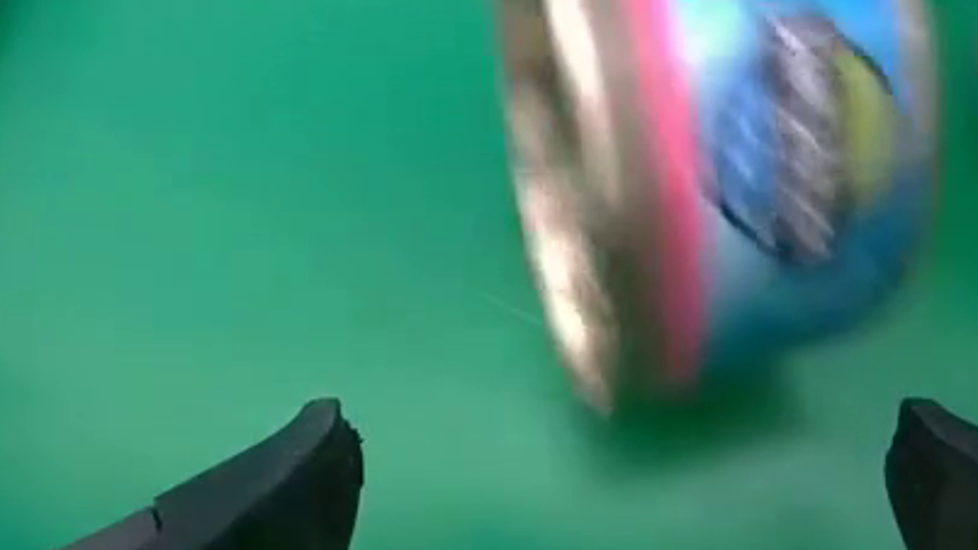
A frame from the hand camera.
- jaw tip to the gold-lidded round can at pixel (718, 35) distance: 0.055 meters
